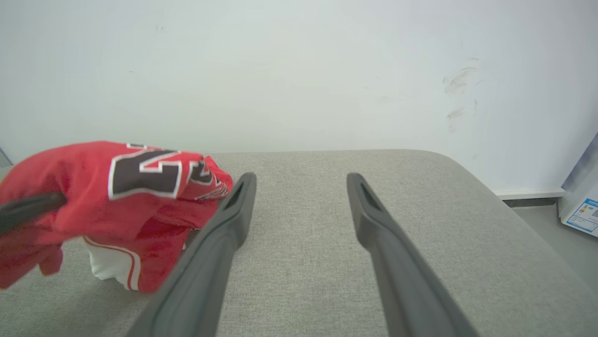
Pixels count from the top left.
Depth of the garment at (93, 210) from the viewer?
Approximately 5.6in.
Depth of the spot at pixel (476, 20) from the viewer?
Approximately 20.1in.
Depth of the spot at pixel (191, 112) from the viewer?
Approximately 24.2in.
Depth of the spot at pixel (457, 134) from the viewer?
Approximately 25.7in.
